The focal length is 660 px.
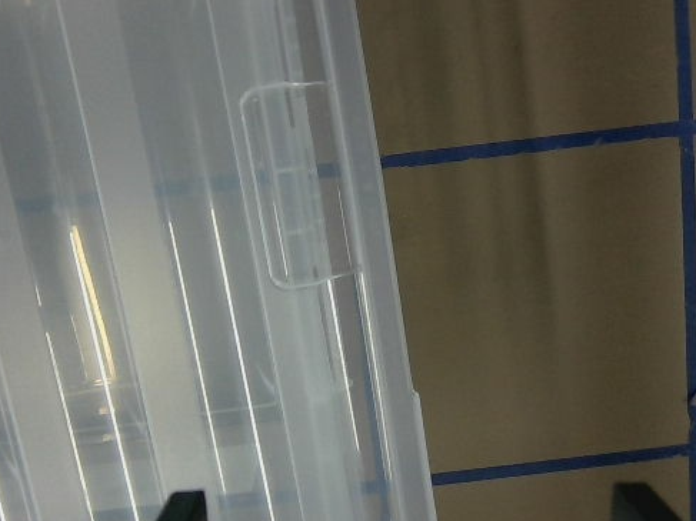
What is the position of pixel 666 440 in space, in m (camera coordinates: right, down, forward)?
(0.240, 0.136, 0.497)

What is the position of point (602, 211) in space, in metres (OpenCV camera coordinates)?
(0.180, -0.034, 0.469)

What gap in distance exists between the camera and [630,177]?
46.5 cm

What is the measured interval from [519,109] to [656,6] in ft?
0.372

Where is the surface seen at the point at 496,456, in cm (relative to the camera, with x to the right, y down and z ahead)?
(11.2, 14.7, 49.8)

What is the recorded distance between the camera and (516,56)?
45.1cm

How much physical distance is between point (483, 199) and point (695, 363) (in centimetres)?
20.2

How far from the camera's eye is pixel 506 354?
1.591 ft

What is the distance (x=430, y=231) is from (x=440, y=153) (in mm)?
55

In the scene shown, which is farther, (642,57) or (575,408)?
(575,408)

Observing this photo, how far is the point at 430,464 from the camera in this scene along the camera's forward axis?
1.642 feet

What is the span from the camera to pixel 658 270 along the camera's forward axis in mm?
476

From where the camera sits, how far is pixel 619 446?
0.498 meters

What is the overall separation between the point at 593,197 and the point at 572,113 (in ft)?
0.200

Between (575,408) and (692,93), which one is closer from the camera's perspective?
(692,93)

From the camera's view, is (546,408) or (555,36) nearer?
(555,36)

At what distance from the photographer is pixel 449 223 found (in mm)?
469

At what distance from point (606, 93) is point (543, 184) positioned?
2.94 inches

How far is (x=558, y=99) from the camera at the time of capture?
1.495ft

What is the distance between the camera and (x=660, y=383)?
489mm
